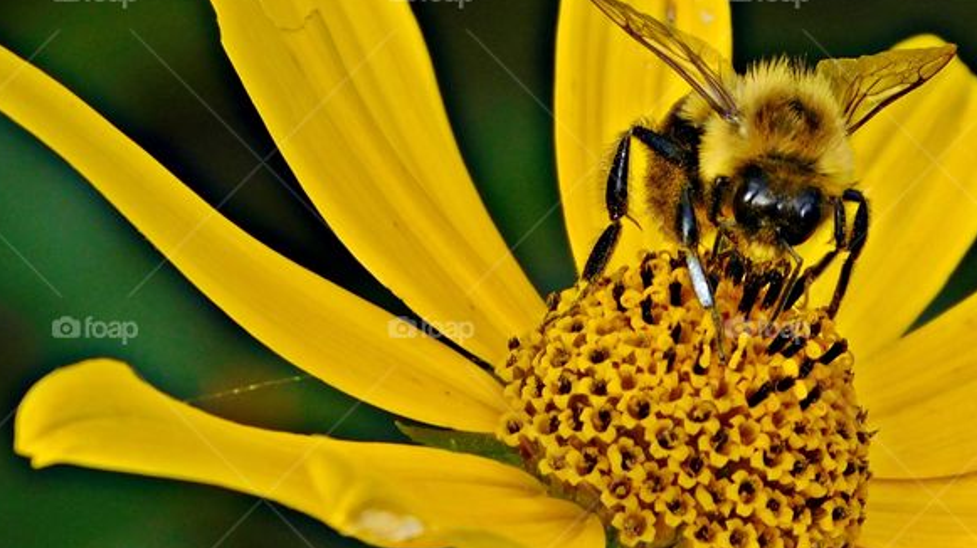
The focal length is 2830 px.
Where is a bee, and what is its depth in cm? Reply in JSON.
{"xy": [754, 163], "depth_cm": 10.4}
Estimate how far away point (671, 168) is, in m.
0.108
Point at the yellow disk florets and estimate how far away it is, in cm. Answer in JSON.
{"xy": [691, 421], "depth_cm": 10.3}
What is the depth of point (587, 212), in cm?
11.4
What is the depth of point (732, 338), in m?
0.105
